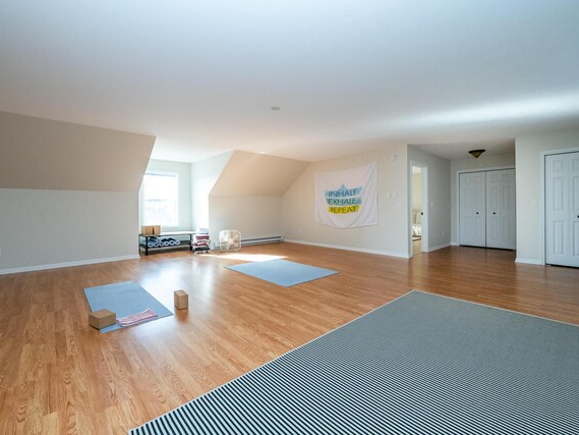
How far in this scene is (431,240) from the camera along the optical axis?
7.10 metres

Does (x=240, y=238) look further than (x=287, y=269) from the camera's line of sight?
Yes

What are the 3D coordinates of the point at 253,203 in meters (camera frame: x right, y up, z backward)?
(-1.08, 0.43, -8.58)

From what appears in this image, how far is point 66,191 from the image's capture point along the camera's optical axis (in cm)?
554

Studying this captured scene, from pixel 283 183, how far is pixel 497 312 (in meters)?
6.48

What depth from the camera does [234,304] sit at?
3.36 meters

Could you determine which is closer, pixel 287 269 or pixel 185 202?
pixel 287 269

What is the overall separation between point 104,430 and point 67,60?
115 inches

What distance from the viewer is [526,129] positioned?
4991 mm

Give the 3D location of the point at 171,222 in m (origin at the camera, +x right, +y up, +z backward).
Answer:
(-3.36, -0.14, -8.05)

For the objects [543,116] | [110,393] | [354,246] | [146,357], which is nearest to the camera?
[110,393]

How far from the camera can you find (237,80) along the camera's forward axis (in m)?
3.00

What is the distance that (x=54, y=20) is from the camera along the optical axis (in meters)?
2.00

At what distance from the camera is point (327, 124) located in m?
4.58

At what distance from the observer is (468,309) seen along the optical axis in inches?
123

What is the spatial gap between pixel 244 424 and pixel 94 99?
151 inches

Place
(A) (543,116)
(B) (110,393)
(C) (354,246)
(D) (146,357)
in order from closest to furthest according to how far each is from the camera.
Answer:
(B) (110,393)
(D) (146,357)
(A) (543,116)
(C) (354,246)

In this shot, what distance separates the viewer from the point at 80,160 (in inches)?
201

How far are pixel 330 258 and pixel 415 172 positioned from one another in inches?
212

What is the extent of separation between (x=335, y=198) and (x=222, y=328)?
18.1 ft

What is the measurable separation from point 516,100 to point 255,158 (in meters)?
4.99

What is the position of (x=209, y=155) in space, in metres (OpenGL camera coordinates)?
(-2.03, 1.57, -7.15)
